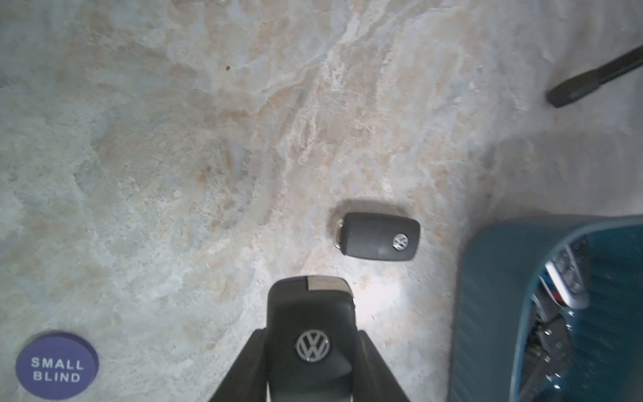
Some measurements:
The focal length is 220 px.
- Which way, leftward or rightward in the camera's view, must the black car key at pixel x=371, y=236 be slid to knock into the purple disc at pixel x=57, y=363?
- Leftward.
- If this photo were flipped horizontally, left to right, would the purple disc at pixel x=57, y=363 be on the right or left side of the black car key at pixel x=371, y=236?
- Right.
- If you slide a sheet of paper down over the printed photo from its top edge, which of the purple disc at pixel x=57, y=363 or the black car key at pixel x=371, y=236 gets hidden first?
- The black car key.
